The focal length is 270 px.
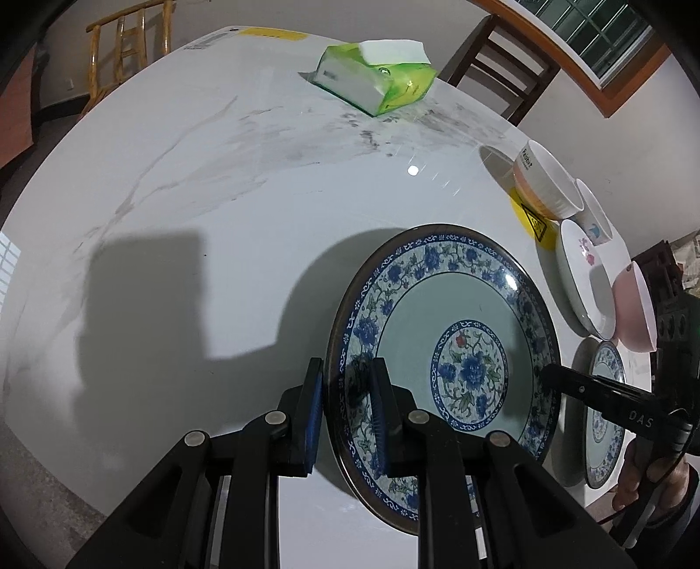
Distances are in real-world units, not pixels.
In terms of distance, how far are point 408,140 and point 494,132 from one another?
0.245 meters

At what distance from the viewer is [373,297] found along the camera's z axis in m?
0.139

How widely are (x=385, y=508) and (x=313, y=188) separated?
0.679ft

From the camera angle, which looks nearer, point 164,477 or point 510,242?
point 164,477

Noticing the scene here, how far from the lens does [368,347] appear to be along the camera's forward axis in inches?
5.25

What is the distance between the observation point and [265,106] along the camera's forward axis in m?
0.212

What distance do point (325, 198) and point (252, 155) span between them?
2.87 inches

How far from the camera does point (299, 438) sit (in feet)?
0.236

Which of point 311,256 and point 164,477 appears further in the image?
point 311,256

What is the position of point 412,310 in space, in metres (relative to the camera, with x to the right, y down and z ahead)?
(0.037, 0.008, 0.153)

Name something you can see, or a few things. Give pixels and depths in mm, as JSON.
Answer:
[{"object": "marble table", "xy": [219, 219], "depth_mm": 159}]

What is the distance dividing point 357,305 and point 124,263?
0.153m

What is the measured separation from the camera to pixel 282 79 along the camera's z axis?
23.9 centimetres

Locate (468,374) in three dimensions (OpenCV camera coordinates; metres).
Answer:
(0.078, 0.051, 0.159)

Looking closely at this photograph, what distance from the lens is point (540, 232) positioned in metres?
0.275

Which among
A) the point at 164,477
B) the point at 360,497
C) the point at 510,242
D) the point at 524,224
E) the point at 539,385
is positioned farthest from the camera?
the point at 524,224

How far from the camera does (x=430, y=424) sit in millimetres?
74

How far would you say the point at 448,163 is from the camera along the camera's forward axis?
0.838ft
